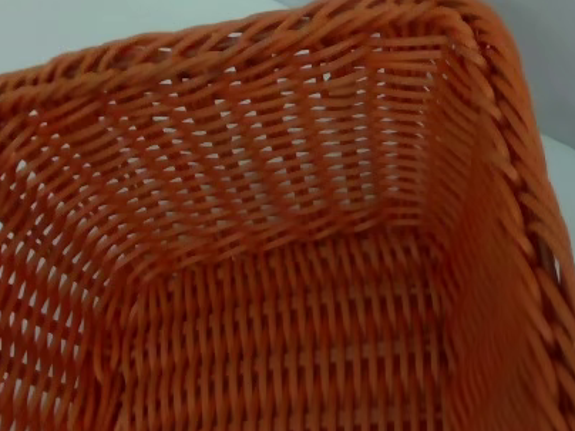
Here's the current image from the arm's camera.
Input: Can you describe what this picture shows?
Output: It looks down into an empty orange-red woven basket resting on a pale surface.
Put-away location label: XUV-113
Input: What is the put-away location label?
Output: XUV-113
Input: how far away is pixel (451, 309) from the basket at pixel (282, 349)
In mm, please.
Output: approx 70 mm
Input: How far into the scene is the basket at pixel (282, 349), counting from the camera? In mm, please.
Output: Roughly 338 mm from the viewpoint.
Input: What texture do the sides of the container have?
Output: A woven, wicker-like texture
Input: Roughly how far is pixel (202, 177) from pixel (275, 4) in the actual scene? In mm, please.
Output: I get 154 mm.
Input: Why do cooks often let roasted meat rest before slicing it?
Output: Resting helps the meat hold on to more of its juices when it is cut.
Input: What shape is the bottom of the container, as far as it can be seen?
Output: Roughly rectangular
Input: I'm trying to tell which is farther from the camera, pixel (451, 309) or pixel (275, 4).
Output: Pixel (275, 4) is more distant.
